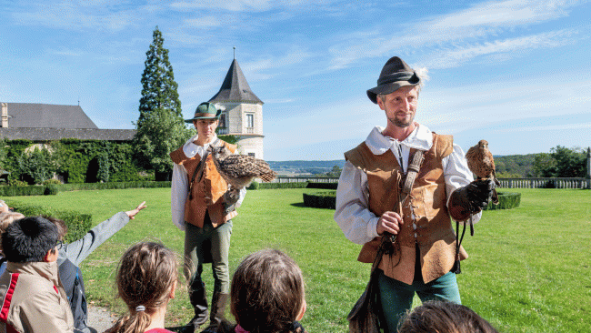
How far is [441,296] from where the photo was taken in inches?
94.6

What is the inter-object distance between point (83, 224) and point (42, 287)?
8.37 metres

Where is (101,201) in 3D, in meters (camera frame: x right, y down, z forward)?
(-10.00, 1.80, 21.65)

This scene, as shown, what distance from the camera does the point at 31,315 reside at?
2.18 metres

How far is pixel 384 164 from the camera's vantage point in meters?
2.47

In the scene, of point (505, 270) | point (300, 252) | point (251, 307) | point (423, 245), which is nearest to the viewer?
point (251, 307)

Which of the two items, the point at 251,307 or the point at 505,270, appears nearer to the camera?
the point at 251,307

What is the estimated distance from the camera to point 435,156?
2494 millimetres

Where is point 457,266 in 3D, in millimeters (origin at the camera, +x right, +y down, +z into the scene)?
(930, 572, 2483)

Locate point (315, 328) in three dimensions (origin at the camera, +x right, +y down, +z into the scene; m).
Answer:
(0.21, 1.68, 4.42)

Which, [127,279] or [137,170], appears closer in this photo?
[127,279]

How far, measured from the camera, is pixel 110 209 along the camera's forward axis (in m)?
17.8

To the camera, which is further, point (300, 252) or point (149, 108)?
point (149, 108)

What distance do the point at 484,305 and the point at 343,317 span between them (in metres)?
1.92

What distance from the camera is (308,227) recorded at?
514 inches

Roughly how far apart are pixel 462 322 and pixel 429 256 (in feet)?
4.07

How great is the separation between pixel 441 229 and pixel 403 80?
874mm

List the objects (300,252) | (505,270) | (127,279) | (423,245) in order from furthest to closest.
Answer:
(300,252) > (505,270) > (423,245) > (127,279)

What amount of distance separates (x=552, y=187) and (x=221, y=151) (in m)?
35.0

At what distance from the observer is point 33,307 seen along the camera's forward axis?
2192 mm

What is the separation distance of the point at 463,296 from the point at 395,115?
419cm

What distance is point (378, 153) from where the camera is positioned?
8.16ft

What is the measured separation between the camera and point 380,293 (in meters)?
2.49
